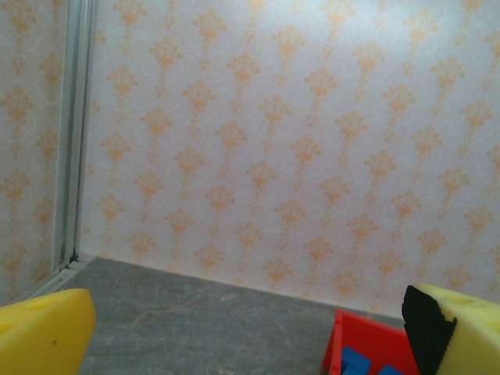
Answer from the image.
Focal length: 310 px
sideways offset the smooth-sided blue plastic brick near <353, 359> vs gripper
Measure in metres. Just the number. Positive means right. 0.141
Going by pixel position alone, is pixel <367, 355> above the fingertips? no
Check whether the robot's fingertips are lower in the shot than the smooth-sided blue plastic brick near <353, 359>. no
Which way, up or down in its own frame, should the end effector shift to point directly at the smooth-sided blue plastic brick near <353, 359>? down
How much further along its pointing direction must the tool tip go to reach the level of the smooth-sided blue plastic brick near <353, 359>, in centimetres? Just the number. 20.3
